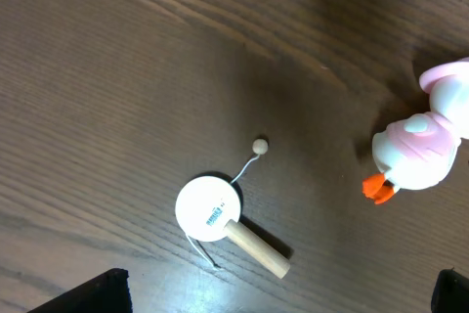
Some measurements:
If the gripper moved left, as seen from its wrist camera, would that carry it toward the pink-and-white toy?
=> no
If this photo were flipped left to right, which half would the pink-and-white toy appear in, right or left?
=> left
